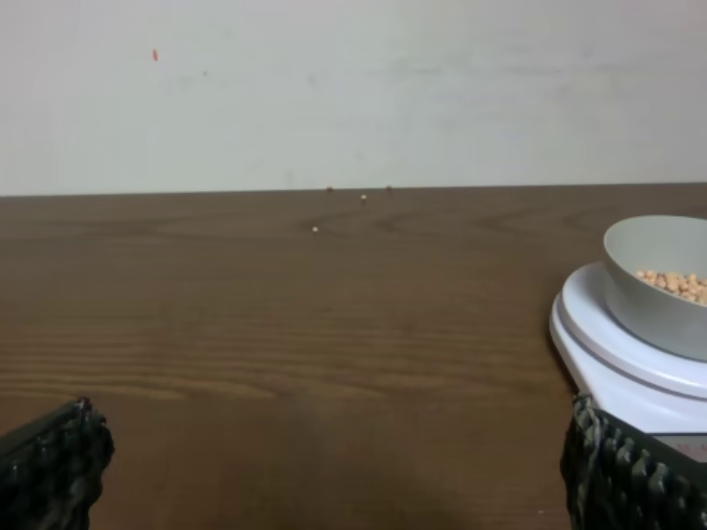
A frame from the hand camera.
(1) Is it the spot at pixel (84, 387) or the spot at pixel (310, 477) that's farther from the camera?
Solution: the spot at pixel (84, 387)
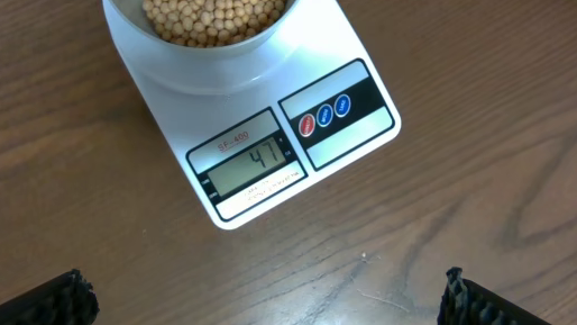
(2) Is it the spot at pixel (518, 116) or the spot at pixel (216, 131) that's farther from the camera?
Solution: the spot at pixel (518, 116)
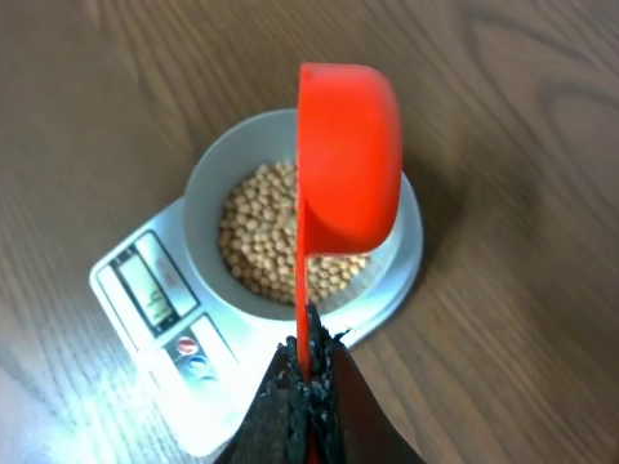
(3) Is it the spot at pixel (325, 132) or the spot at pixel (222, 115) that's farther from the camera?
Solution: the spot at pixel (222, 115)
